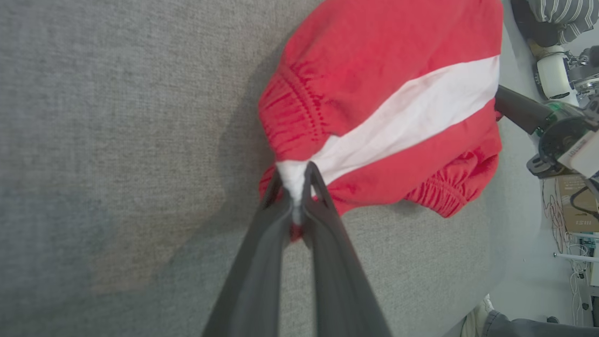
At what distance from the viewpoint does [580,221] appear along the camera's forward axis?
7.020ft

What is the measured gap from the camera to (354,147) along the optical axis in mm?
131

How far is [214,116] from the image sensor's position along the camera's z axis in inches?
4.01

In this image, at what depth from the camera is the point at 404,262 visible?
0.593 feet

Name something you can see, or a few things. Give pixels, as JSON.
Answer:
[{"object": "gathered elastic waistband", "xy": [294, 109]}]

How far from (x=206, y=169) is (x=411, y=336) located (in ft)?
0.61

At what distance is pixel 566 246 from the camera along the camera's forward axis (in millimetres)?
2220

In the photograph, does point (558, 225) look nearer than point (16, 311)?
No

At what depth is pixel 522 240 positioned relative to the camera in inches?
14.94

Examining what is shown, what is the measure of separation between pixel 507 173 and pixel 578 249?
2.98 metres

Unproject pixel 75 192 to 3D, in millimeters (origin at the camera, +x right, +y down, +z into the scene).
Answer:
(-67, 7, 75)

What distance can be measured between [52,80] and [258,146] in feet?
0.24

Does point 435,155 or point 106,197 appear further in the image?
point 435,155

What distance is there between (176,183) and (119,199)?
0.02m

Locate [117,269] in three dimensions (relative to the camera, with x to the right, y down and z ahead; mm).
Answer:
(-58, 32, 81)

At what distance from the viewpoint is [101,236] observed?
3.10 inches

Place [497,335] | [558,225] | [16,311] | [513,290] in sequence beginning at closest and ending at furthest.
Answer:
1. [16,311]
2. [497,335]
3. [513,290]
4. [558,225]

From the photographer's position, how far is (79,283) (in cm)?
7.5
